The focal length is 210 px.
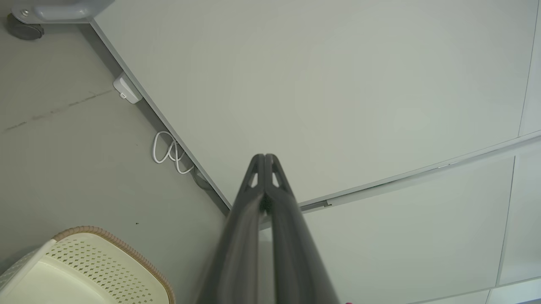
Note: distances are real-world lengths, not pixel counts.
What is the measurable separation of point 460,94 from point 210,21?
83.3cm

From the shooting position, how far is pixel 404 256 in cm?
109.4

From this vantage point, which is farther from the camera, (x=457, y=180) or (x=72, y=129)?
(x=457, y=180)

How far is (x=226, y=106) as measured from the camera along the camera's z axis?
72.0 centimetres

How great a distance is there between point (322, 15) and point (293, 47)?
115 mm

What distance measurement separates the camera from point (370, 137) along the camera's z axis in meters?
0.76

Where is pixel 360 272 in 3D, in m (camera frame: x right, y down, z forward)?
(0.532, 0.750, 1.190)

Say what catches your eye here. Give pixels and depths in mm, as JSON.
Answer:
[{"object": "basket", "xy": [84, 270], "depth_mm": 400}]

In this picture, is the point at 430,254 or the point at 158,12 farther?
the point at 430,254

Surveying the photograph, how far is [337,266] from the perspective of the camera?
1171mm

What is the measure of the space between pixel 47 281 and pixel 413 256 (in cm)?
144.6

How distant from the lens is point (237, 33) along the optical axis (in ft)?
1.99

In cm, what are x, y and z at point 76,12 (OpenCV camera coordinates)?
(-54.0, -37.1, 54.3)

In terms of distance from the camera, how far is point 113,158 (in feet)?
1.95

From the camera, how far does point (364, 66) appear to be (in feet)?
2.10

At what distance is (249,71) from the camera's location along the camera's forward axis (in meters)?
0.66

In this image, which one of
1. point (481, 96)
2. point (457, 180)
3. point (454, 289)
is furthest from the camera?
point (454, 289)

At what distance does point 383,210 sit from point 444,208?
0.895 feet
